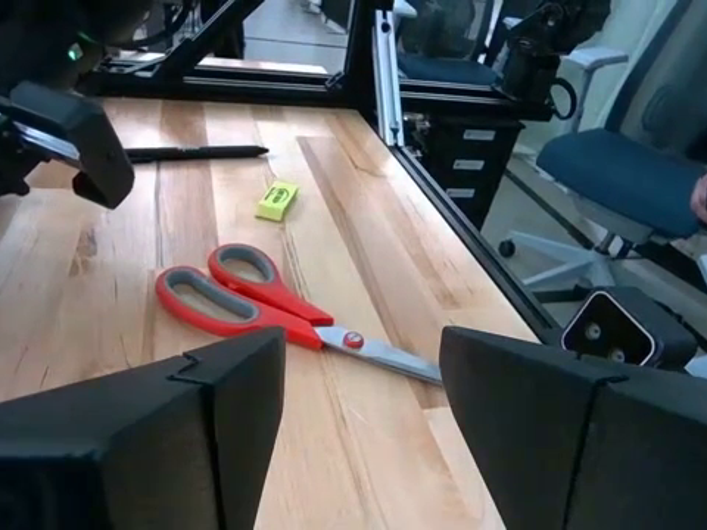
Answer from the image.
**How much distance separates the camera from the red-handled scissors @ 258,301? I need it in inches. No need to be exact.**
11 in

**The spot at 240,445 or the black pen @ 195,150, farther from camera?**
the black pen @ 195,150

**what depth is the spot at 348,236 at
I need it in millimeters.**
355 mm

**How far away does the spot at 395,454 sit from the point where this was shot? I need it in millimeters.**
216 mm

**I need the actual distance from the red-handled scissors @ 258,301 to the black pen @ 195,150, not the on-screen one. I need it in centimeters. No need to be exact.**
20 cm

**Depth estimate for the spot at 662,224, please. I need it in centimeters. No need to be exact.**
142 cm

